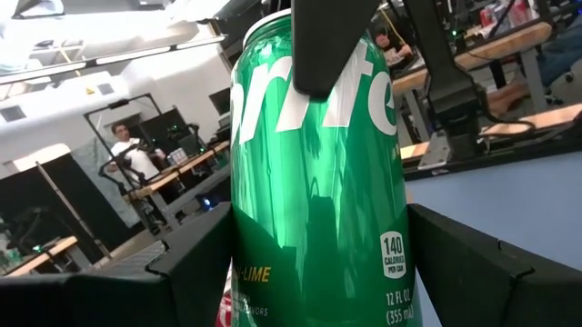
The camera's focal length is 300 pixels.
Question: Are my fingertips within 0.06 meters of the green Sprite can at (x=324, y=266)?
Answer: Yes.

